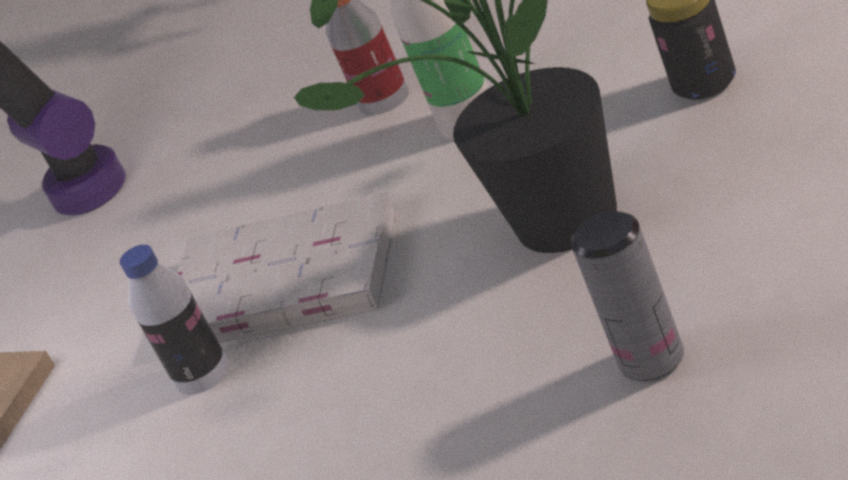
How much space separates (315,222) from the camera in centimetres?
174.1

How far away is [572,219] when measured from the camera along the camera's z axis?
1.587 meters

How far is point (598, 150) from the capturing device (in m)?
1.569

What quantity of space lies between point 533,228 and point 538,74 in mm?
137

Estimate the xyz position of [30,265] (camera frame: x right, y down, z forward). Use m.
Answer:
(-0.402, 0.026, 1.911)

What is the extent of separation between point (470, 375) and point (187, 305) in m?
0.257

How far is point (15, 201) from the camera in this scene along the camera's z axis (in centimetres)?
202.8

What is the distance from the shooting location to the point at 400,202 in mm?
1763

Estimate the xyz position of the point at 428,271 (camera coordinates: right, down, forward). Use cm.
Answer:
(0.4, 2.8, 166.0)

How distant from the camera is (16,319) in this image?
183.9cm

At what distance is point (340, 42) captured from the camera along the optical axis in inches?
73.06

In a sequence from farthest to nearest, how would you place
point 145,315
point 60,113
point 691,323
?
point 60,113 → point 145,315 → point 691,323

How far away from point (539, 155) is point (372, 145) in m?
0.360

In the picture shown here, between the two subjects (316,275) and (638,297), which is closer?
(638,297)

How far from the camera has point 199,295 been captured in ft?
5.620

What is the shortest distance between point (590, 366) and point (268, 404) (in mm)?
288

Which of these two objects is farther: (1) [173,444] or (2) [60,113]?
(2) [60,113]
